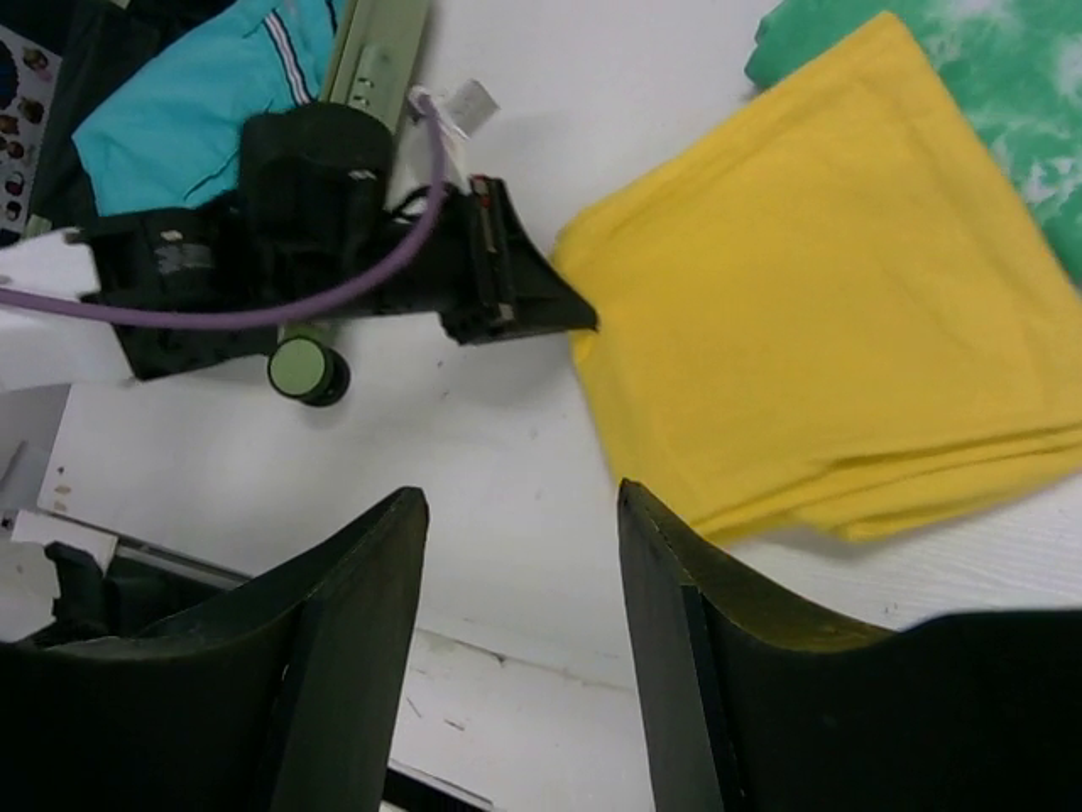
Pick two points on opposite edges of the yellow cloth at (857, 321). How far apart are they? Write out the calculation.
Physical size ≈ 26.5 cm
Edges: (626, 476), (1025, 210)
Size in pixels = √((1025 - 626)² + (476 - 210)²) = 480 px
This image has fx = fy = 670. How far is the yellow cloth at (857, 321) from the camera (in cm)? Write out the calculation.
Depth = focal length × physical size / size in pixels = 670 × 26.5 / 480 = 37.0 cm
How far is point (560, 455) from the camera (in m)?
0.486
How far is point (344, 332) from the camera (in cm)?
60.7
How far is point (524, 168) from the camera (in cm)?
55.4
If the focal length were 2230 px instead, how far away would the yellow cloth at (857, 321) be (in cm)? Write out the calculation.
Depth = focal length × physical size / size in pixels = 2230 × 26.5 / 480 = 123.1 cm
